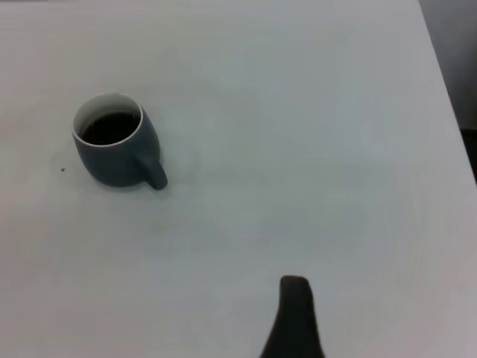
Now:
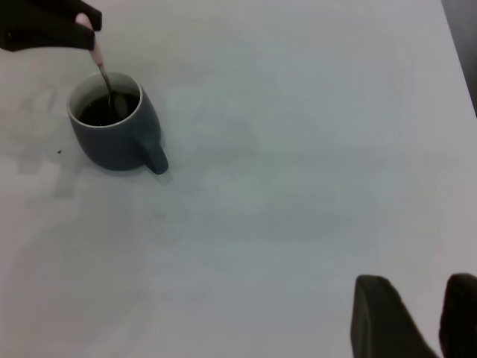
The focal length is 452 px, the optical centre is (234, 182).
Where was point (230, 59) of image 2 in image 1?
[227, 80]
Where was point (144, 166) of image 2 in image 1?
[144, 182]
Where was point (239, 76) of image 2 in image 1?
[236, 96]
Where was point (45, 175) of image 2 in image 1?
[48, 191]
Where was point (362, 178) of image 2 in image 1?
[353, 194]
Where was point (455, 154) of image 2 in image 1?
[442, 172]
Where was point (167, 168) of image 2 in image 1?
[166, 184]
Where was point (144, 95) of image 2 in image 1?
[145, 116]
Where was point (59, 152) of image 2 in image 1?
[62, 170]
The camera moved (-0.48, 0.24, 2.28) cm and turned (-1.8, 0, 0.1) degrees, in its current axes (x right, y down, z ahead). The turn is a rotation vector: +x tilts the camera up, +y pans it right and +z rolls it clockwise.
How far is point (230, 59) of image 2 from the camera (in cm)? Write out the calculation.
In image 1: (227, 80)
Lens distortion: small
Without the rotation = (227, 80) rotated by (1.8, 0, -0.1) degrees = (227, 65)
Parallax in y = 65 - 59 = 6 px, too small to triangulate
Estimated depth: about 64.0 cm
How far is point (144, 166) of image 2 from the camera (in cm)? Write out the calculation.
In image 1: (144, 182)
Lens distortion: small
Without the rotation = (144, 182) rotated by (1.8, 0, -0.1) degrees = (144, 168)
Parallax in y = 168 - 166 = 2 px, too small to triangulate
Estimated depth: about 54.9 cm
